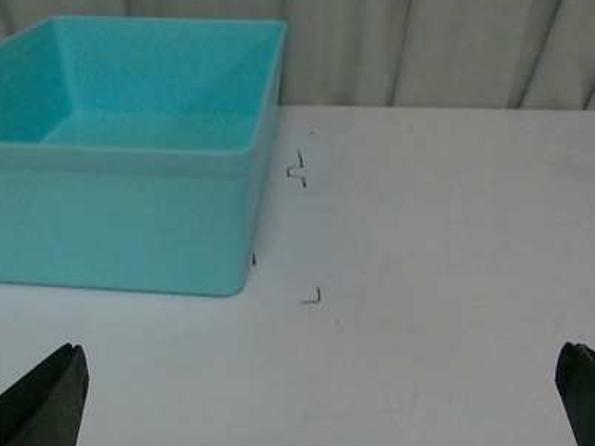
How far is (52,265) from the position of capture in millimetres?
369

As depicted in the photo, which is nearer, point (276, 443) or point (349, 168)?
point (276, 443)

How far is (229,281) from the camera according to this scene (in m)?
0.372

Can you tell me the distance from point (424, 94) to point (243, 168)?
36.2 centimetres

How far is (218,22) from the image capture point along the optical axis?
0.553 meters

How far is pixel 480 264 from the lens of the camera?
1.421 ft

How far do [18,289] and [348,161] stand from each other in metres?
0.307

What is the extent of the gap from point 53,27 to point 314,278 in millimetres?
360

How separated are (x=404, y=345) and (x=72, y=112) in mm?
425

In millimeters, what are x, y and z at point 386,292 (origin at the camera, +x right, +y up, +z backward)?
(59, -46, -396)

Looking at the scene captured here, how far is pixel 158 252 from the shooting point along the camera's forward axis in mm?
358

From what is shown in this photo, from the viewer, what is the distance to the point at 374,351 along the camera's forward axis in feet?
1.138

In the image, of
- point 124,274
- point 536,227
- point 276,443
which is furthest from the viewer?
point 536,227

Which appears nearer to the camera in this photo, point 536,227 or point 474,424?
point 474,424

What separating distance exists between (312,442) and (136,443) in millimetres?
87

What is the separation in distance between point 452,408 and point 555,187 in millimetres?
294

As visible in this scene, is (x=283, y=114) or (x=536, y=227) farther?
(x=283, y=114)

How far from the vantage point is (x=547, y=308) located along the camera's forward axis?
1.292 feet

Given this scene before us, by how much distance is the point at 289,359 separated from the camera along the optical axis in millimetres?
337

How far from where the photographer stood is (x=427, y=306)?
385mm

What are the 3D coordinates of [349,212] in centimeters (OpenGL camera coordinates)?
(4.2, 0.8, -48.4)

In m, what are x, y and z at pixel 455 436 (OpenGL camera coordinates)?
(0.079, -0.107, -0.297)

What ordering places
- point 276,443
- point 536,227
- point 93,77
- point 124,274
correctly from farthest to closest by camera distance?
point 93,77
point 536,227
point 124,274
point 276,443
